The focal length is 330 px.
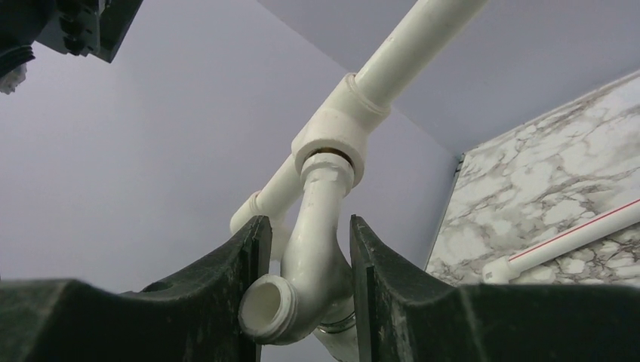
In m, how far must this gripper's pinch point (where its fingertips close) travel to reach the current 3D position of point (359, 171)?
0.040

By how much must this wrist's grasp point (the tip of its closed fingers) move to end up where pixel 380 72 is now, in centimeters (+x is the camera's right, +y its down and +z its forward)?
(3.5, -7.5, 1.5)

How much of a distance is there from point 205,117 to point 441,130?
57.5 cm

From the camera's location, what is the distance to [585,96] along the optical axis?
593 millimetres

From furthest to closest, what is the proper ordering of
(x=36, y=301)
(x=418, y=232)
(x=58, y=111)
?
(x=418, y=232) > (x=58, y=111) > (x=36, y=301)

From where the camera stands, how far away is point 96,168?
0.527m

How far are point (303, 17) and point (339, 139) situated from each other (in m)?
0.694

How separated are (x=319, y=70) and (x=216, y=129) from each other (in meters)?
0.299

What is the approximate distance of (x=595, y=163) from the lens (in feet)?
1.611

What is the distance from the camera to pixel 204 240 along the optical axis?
568 mm

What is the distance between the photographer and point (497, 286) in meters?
0.034

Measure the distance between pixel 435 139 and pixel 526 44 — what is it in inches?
13.06

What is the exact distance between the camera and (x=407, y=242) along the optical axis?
2.453 feet

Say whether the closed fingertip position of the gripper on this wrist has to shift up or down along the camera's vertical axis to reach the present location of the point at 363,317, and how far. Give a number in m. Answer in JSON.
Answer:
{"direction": "down", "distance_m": 0.017}

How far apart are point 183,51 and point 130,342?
28.23 inches

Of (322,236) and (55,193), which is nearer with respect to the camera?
(322,236)

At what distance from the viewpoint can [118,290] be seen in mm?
493

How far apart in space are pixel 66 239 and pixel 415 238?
0.661 meters

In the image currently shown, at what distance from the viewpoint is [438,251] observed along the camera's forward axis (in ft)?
2.225

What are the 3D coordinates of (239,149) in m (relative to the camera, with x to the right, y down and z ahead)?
(-0.161, -0.065, 0.641)

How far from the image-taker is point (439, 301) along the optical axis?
0.040 m

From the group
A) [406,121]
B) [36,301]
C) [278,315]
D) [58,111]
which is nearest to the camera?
[36,301]

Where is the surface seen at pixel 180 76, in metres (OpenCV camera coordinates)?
(-0.275, -0.207, 0.634)

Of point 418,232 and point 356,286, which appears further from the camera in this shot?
point 418,232

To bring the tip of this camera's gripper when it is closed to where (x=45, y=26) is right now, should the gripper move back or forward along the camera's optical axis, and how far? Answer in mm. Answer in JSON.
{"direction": "forward", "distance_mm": 22}

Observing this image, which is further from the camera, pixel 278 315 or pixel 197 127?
pixel 197 127

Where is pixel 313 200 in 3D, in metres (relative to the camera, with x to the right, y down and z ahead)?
(-0.004, 0.008, 0.144)
